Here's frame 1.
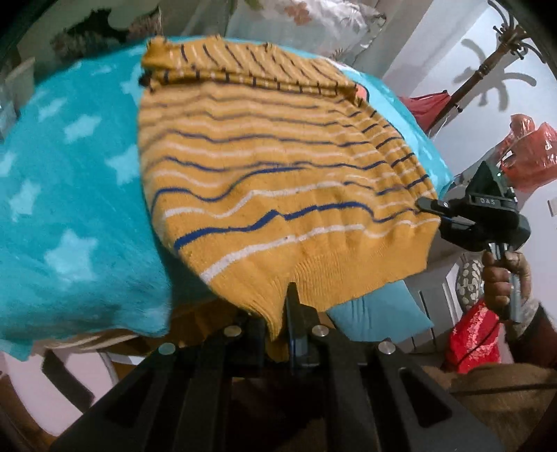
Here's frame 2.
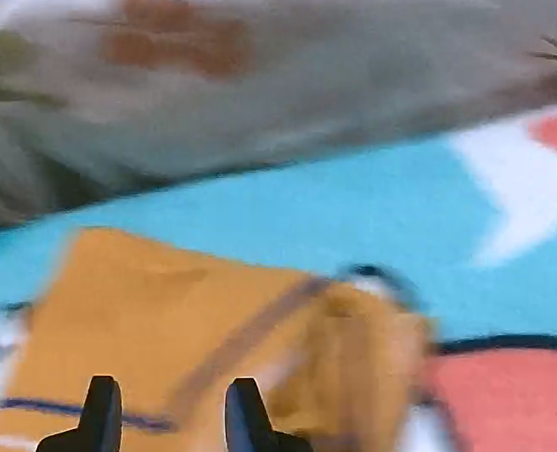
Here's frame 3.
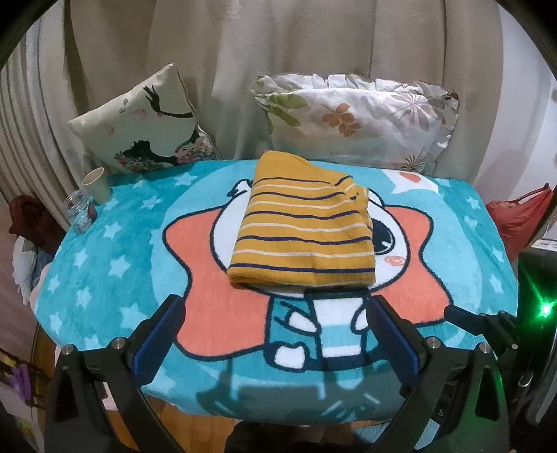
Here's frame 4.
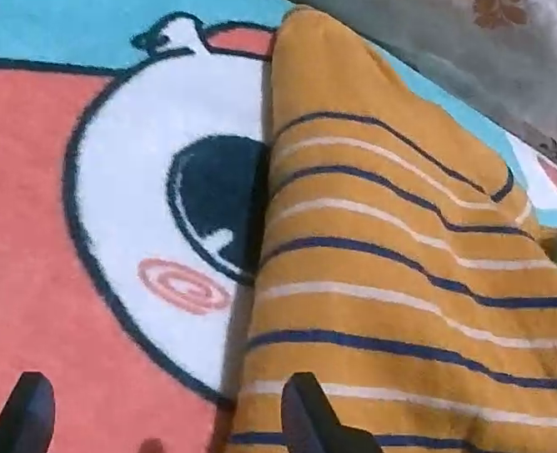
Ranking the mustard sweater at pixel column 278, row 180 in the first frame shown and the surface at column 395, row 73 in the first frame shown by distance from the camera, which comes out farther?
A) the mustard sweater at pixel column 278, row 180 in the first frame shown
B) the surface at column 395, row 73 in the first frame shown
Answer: B
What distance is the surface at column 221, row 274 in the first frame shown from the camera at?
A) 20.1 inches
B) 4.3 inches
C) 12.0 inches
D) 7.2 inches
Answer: B
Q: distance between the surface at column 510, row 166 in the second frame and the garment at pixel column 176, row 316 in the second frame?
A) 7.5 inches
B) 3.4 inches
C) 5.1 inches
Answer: A
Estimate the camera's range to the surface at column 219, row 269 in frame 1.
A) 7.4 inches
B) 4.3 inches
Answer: B
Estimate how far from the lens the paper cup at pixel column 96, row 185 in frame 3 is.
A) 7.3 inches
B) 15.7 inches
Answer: B
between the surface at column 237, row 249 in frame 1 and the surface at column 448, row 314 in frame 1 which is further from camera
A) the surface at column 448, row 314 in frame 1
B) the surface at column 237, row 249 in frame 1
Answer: A
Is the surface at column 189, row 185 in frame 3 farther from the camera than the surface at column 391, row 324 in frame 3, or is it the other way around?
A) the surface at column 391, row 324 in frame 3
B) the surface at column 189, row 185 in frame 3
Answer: B
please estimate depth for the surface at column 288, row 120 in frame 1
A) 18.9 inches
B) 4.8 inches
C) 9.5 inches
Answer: C
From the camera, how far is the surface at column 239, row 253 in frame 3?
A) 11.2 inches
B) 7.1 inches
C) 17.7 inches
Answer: A
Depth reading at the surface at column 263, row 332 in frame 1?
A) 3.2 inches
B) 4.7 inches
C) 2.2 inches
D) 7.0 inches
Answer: A
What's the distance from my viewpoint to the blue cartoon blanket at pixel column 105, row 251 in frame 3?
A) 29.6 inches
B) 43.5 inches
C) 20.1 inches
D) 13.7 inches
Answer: D
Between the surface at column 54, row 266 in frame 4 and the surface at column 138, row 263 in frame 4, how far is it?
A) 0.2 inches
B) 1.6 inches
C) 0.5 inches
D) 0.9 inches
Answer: B
